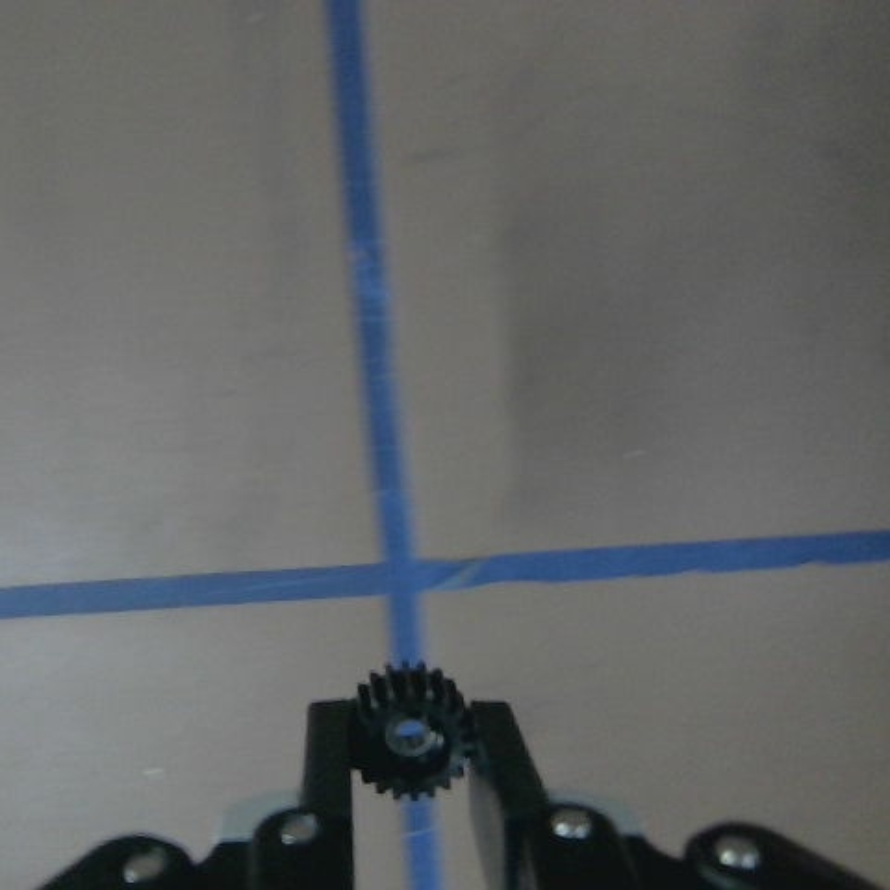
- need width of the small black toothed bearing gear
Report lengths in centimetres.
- 2.0 cm.
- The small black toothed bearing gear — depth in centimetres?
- 14.8 cm.
